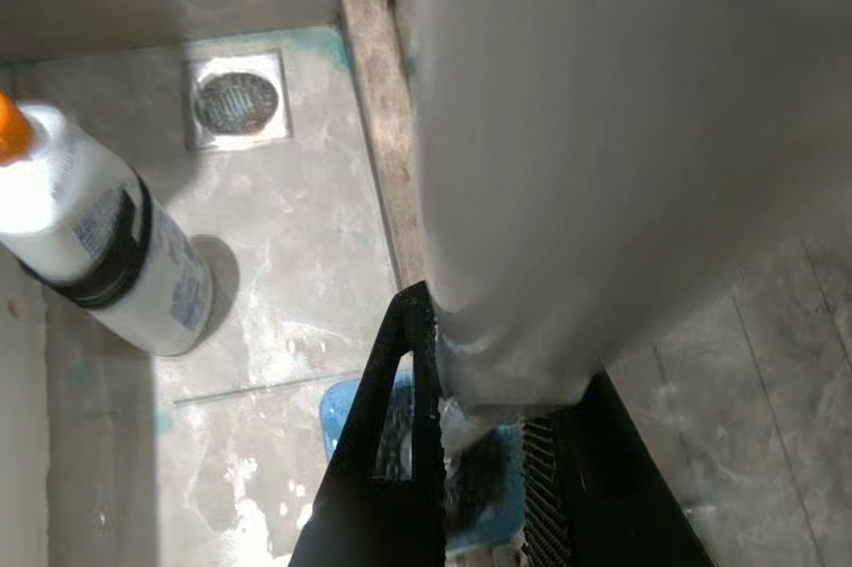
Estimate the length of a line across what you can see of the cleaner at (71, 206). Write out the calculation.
Real span ≈ 7.8 cm
Endpoints: (25, 266), (114, 154)
Span in the image = √((114 - 25)² + (266 - 154)²) = 143 px
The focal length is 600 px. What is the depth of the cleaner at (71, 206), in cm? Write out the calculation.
Distance from the camera = focal length · real span / span in the image = 600 · 7.8 / 143 = 32.7 cm
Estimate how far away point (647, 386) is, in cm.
51.0
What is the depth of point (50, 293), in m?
0.515
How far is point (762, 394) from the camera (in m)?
0.508
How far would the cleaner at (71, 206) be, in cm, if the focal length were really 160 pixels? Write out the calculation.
Distance from the camera = focal length · real span / span in the image = 160 · 7.8 / 143 = 8.7 cm
